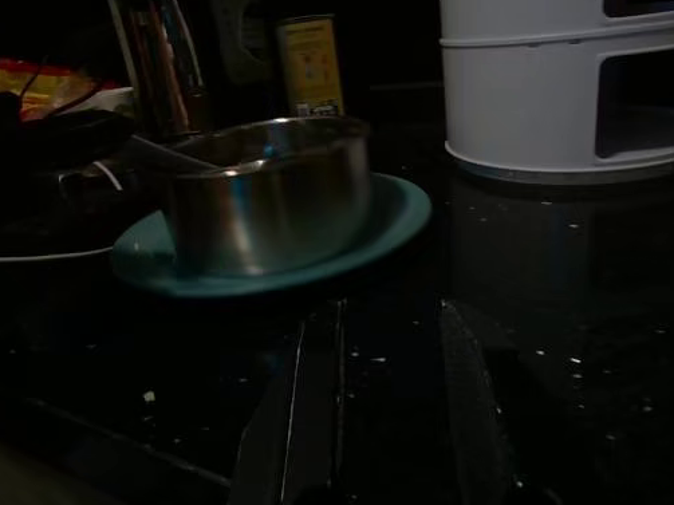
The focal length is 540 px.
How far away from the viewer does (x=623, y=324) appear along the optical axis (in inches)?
9.04

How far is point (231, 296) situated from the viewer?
29.1 cm

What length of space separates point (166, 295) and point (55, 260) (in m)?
0.143

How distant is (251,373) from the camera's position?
23.9 cm

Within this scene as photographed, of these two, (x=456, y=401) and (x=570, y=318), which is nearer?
(x=456, y=401)

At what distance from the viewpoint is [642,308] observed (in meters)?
0.238

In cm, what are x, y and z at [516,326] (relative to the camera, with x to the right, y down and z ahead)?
(8.0, 3.3, 24.1)

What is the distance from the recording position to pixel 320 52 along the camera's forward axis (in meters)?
0.641

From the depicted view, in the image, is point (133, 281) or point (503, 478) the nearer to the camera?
point (503, 478)

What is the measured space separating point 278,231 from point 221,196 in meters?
0.036

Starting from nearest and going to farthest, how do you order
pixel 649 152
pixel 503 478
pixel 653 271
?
pixel 503 478 → pixel 653 271 → pixel 649 152

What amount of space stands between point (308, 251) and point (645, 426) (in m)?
0.187

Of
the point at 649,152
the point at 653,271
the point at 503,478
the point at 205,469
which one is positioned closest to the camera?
the point at 503,478

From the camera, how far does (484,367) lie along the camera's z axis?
0.083 meters

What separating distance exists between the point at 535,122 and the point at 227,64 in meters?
0.343

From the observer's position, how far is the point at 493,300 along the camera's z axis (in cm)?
26.5

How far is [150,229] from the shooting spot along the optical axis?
390mm

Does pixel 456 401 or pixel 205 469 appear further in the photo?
pixel 205 469

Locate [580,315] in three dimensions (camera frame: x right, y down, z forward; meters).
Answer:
(0.110, 0.028, 0.241)

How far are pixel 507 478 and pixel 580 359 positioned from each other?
165mm

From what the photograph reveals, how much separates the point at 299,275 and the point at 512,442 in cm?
23.0

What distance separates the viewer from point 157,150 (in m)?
0.312

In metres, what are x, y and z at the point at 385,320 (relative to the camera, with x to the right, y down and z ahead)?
(0.023, 0.033, 0.261)
